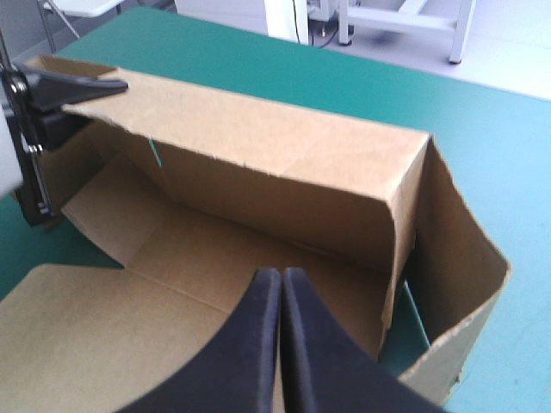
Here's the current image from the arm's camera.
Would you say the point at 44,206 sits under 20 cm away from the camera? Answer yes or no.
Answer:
No
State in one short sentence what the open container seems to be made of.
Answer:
It seems to be made of cardboard.
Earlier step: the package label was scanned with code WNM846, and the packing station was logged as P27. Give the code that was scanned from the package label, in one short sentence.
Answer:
The scanned package label code was WNM846.
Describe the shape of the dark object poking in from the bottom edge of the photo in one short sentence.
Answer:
It tapers upward to a narrow, blunt tip with a line down the middle.
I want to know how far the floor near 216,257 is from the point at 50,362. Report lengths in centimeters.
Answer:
17.8 cm
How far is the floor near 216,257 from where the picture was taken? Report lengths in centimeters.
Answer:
45.3 cm
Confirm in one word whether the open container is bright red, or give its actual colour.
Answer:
Brown
